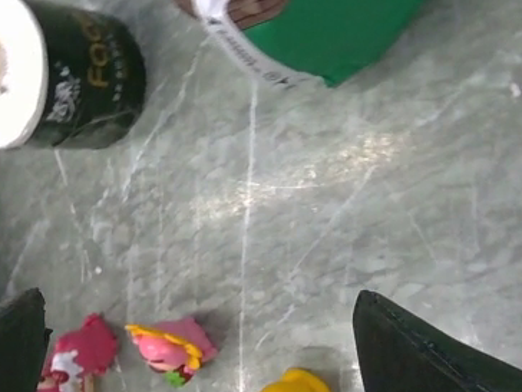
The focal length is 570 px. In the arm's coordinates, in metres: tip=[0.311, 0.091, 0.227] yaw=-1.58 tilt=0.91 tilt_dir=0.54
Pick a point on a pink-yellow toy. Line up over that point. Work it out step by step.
Pink-yellow toy: pixel (174, 346)
Going straight down, the gripper lands at: (421, 223)
Error right in the image ≈ -0.143 m
Error up in the image ≈ -0.087 m
Image right, in the arm's axes = (cos(yaw), sin(yaw)) = (cos(-1.58), sin(-1.58)) = (-0.009, -1.000)
Image up, in the arm's axes = (-sin(yaw), cos(yaw)) = (1.000, -0.009)
Move = error right × image right + error up × image up = -0.143 × (-0.009, -1.000) + (-0.087) × (1.000, -0.009) = (-0.086, 0.144) m
New position = tip + move = (0.311, 0.091) + (-0.086, 0.144) = (0.225, 0.235) m
Distance to move = √((-0.086)² + 0.144²) = 0.168 m
Lined up to begin with (within 0.02 m)? 0.168 ≥ 0.02, so no
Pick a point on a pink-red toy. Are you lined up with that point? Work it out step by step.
Pink-red toy: pixel (82, 353)
Going straight down, the gripper lands at: (421, 223)
Error right in the image ≈ -0.236 m
Error up in the image ≈ -0.112 m
Image right, in the arm's axes = (cos(yaw), sin(yaw)) = (cos(-1.58), sin(-1.58)) = (-0.009, -1.000)
Image up, in the arm's axes = (-sin(yaw), cos(yaw)) = (1.000, -0.009)
Move = error right × image right + error up × image up = -0.236 × (-0.009, -1.000) + (-0.112) × (1.000, -0.009) = (-0.110, 0.237) m
New position = tip + move = (0.311, 0.091) + (-0.110, 0.237) = (0.201, 0.328) m
Distance to move = √((-0.110)² + 0.237²) = 0.261 m
Lined up (within 0.02 m)? 0.261 ≥ 0.02, so no
